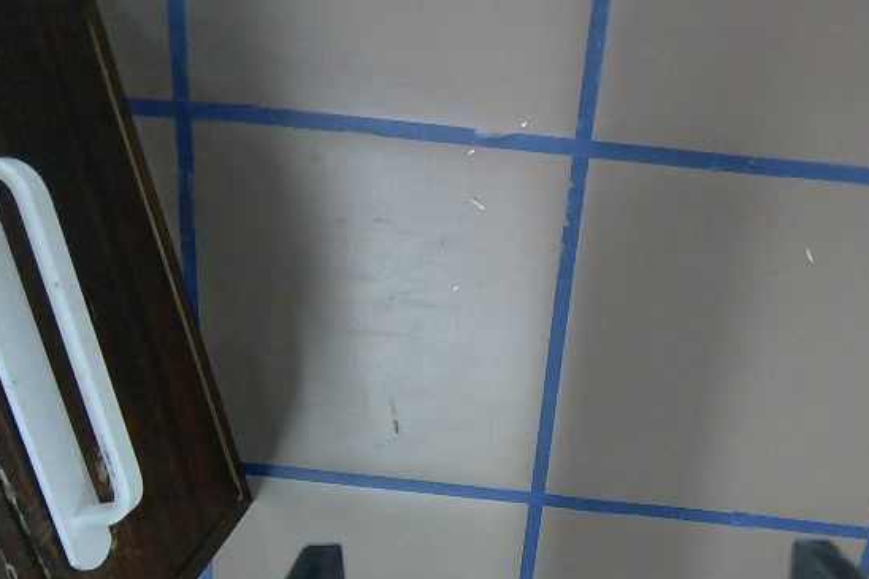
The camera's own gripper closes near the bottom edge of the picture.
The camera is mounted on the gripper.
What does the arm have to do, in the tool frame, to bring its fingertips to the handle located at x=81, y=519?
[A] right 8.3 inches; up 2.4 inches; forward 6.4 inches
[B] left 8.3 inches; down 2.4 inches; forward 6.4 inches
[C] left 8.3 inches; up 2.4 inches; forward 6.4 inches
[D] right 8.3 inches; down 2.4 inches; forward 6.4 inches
B
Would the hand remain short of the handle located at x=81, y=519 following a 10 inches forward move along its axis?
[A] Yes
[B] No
B
